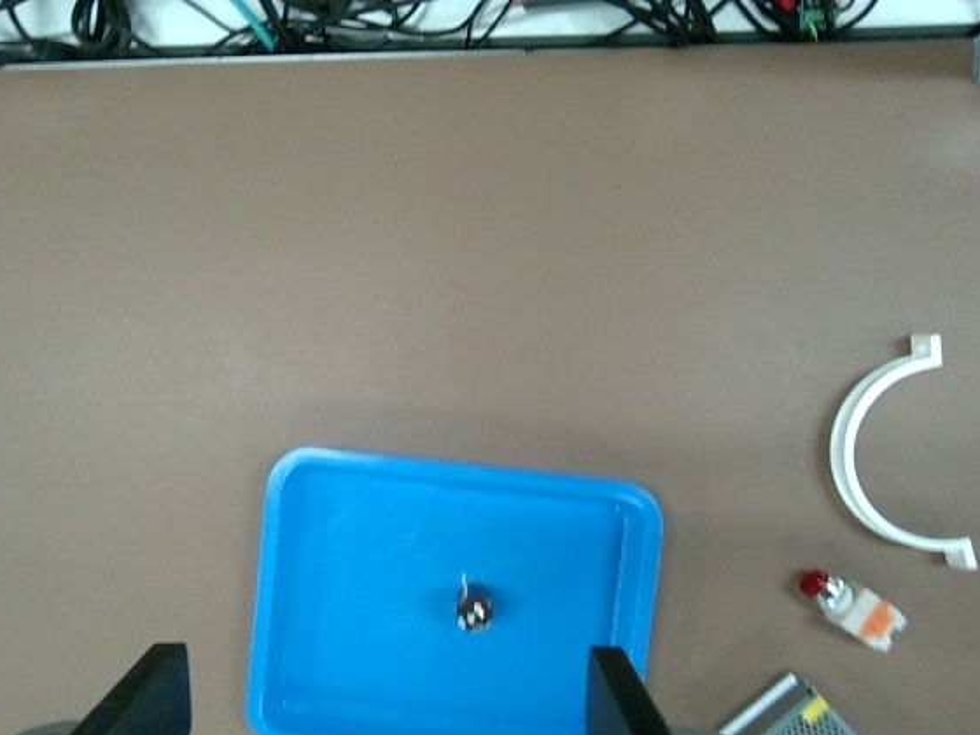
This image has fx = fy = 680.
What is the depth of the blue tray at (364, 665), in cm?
57.4
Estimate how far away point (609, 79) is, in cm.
58.7
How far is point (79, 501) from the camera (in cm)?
61.0
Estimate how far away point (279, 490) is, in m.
0.57
